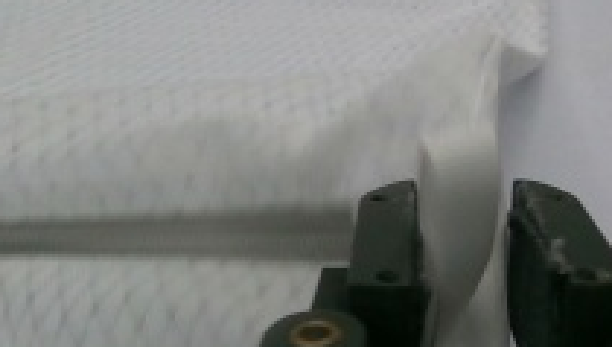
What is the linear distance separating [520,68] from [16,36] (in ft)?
0.641

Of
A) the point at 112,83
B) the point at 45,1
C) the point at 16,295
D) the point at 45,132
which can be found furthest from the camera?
the point at 45,1

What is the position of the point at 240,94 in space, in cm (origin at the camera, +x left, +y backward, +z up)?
(2.0, -21.5, 2.5)

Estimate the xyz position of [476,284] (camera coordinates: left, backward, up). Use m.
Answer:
(-0.027, -0.096, -0.017)

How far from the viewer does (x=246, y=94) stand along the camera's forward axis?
21.5cm

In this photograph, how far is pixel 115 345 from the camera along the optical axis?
0.517 ft

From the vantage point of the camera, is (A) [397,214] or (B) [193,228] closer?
(A) [397,214]

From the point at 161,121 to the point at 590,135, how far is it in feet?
0.452

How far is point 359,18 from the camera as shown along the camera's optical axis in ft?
0.877

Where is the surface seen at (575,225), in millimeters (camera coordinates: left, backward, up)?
(-39, -86, -7)

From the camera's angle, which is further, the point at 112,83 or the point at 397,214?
the point at 112,83

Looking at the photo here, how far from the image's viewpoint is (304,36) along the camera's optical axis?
0.260 metres

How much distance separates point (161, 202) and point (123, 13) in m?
0.125

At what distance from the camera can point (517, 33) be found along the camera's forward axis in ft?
0.822

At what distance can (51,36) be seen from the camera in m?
0.272

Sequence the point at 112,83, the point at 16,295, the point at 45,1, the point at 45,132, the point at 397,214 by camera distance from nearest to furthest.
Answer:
1. the point at 397,214
2. the point at 16,295
3. the point at 45,132
4. the point at 112,83
5. the point at 45,1

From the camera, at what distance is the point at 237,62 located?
9.77 inches

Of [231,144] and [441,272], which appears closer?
[441,272]

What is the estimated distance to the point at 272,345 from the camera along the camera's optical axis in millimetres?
70

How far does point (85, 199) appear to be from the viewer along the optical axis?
192 millimetres

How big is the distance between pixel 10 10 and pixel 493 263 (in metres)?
0.256

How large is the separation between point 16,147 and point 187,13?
102 millimetres
